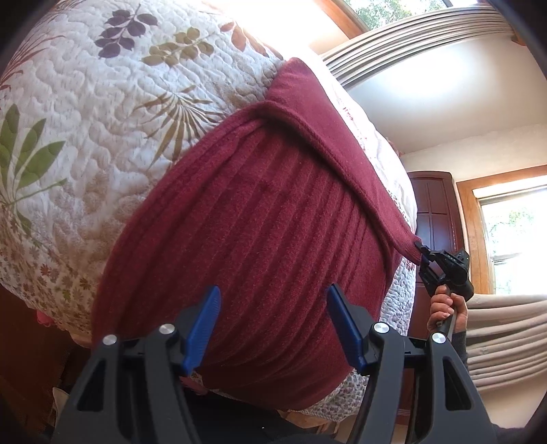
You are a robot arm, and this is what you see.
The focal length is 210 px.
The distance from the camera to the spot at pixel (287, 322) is 20.2 cm.
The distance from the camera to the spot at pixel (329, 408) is 38.9 cm.
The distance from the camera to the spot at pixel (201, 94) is 18.0 cm.
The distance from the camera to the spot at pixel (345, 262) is 26.3 cm.
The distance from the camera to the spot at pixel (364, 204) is 29.7 cm.
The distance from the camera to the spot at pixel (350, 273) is 26.7 cm.
